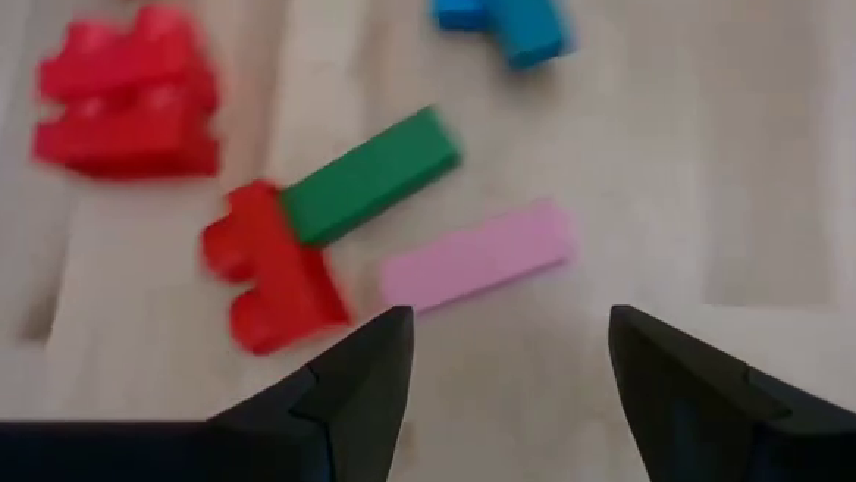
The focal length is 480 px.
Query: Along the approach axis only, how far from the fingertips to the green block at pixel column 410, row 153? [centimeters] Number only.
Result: 9.4
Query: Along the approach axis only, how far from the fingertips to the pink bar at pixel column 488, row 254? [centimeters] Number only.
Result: 8.0
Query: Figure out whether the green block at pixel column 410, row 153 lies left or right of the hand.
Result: left
